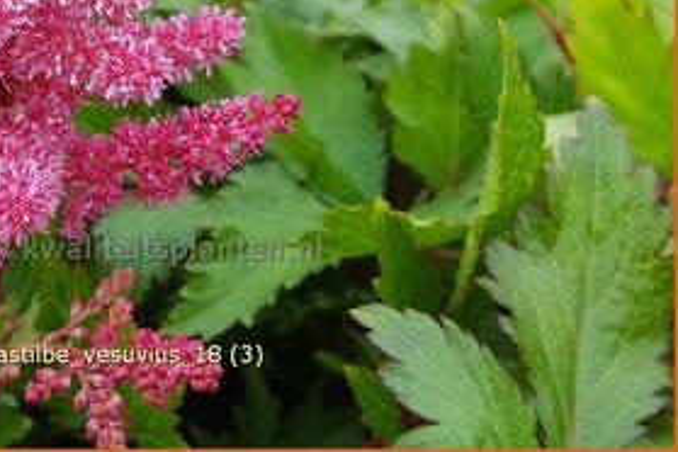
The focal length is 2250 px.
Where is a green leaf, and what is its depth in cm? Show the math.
Location: (506, 164)
Edges: (453, 309), (506, 27)
Apparent size = sqrt((506 - 453)^2 + (309 - 27)^2) = 287 px
Actual size ≈ 6.5 cm
Depth = focal length * actual size / apparent size = 2250 * 6.5 / 287 = 51.0 cm
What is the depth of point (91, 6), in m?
0.458
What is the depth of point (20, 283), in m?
0.523
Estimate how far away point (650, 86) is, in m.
0.586
